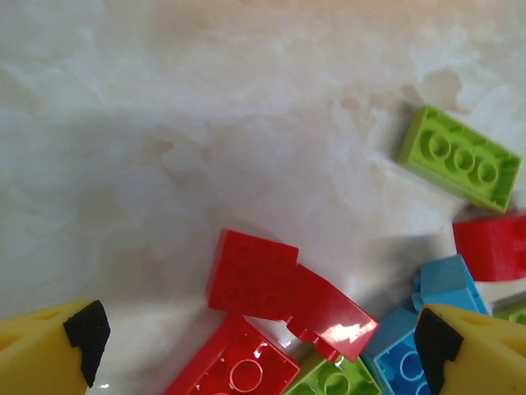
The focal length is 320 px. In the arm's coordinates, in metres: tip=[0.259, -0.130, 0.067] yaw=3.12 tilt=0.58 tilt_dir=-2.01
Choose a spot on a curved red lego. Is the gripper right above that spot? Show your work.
Curved red lego: at (283, 292)
Spot straight below the gripper: (236, 292)
Offset right in the image ~ 0.019 m
Offset up in the image ~ 0.000 m
Image right, in the arm's axes = (cos(yaw), sin(yaw)) = (cos(3.12), sin(3.12)) = (-1.000, 0.022)
Image up, in the arm's axes = (-sin(yaw), cos(yaw)) = (-0.022, -1.000)
Move = offset right * image right + offset up * image up = 0.019 * (-1.000, 0.022) + 0.000 * (-0.022, -1.000) = (-0.019, 0.000) m
Target = tip + move = (0.259, -0.130) + (-0.019, 0.000) = (0.240, -0.130) m
Length of the move = sqrt((-0.019)**2 + 0.000**2) = 0.019 m
Lined up (within 0.02 m)? 0.019 < 0.02, so yes
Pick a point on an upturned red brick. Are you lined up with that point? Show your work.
Upturned red brick: at (234, 366)
Spot straight below the gripper: (236, 292)
Offset right in the image ~ 0.000 m
Offset up in the image ~ -0.029 m
Image right, in the arm's axes = (cos(yaw), sin(yaw)) = (cos(3.12), sin(3.12)) = (-1.000, 0.022)
Image up, in the arm's axes = (-sin(yaw), cos(yaw)) = (-0.022, -1.000)
Move = offset right * image right + offset up * image up = 0.000 * (-1.000, 0.022) + (-0.029) * (-0.022, -1.000) = (0.001, 0.029) m
Target = tip + move = (0.259, -0.130) + (0.001, 0.029) = (0.260, -0.101) m
Length of the move = sqrt(0.001**2 + 0.029**2) = 0.029 m
Lined up (within 0.02 m)? 0.029 >= 0.02, so no
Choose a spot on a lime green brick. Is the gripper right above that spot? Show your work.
Lime green brick: at (460, 158)
Spot straight below the gripper: (236, 292)
Offset right in the image ~ 0.123 m
Offset up in the image ~ 0.063 m
Image right, in the arm's axes = (cos(yaw), sin(yaw)) = (cos(3.12), sin(3.12)) = (-1.000, 0.022)
Image up, in the arm's axes = (-sin(yaw), cos(yaw)) = (-0.022, -1.000)
Move = offset right * image right + offset up * image up = 0.123 * (-1.000, 0.022) + 0.063 * (-0.022, -1.000) = (-0.124, -0.060) m
Target = tip + move = (0.259, -0.130) + (-0.124, -0.060) = (0.135, -0.190) m
Length of the move = sqrt((-0.124)**2 + (-0.060)**2) = 0.138 m
Lined up (within 0.02 m)? 0.138 >= 0.02, so no
